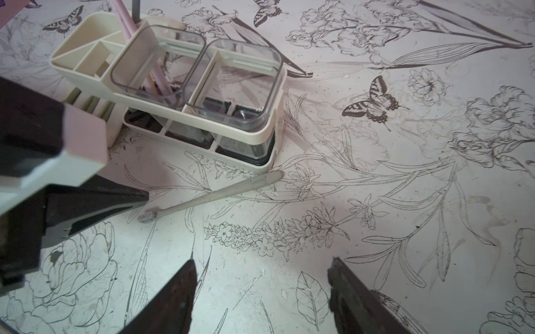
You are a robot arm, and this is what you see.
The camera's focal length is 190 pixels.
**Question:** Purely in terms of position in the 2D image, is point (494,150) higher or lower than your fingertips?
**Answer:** higher

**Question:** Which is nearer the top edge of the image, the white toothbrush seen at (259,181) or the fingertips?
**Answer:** the white toothbrush seen at (259,181)

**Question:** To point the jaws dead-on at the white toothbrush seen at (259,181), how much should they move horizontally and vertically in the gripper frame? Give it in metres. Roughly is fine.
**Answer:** left: 0.01 and down: 0.04

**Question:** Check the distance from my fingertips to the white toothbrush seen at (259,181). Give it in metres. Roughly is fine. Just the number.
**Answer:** 0.15

